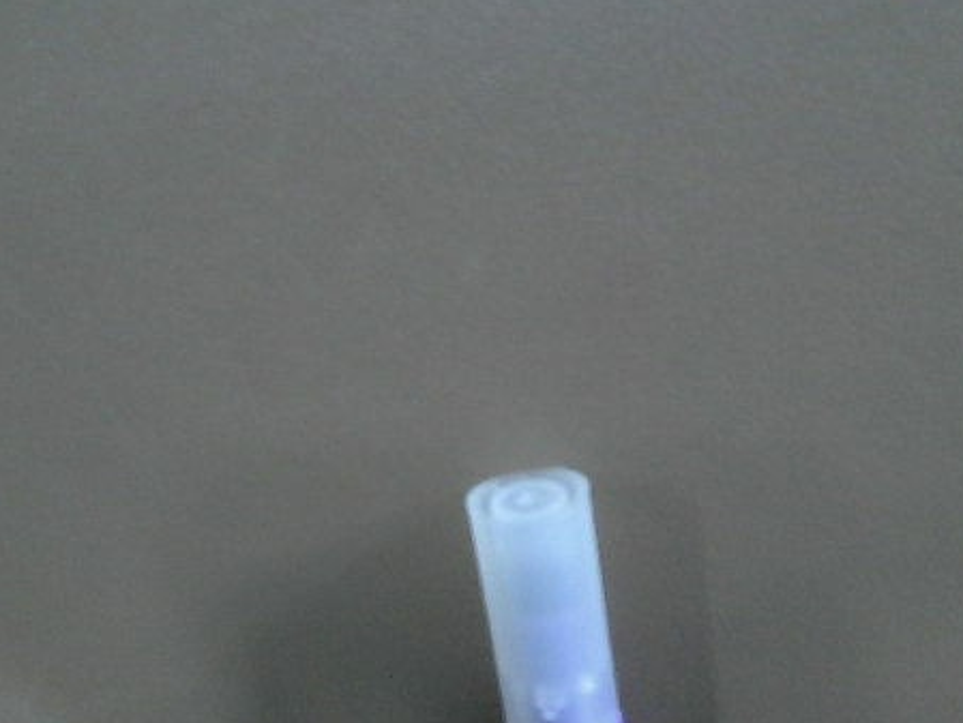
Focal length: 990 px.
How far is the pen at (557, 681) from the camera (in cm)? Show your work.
Actual size ≈ 1.5 cm
Opposite edges: (500, 690), (612, 673)
Size in pixels = sqrt((612 - 500)^2 + (690 - 673)^2) = 113 px
Distance = focal length * actual size / size in pixels = 990 * 1.5 / 113 = 13.1 cm
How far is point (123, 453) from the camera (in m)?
0.133
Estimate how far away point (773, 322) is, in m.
0.122
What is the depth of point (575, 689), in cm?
12.6
